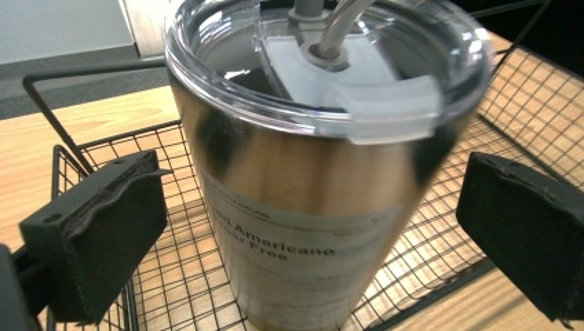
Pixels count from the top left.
Give a pixel on a tumbler, and its distance along the optical axis in inches. If something is missing from the image, reply "can't see it". Answer: (310, 228), 3.1 inches
Guess how far the surface at (43, 28) is from the lens. Answer: about 52.6 inches
Let me know the depth of the basket near (442, 228). If something is missing from the image, reply "can't see it". Answer: about 9.0 inches
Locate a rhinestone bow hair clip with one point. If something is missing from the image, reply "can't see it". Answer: can't see it
Compare the depth of the surface at (72, 53) and the surface at (272, 207). Which is farther? Answer: the surface at (72, 53)
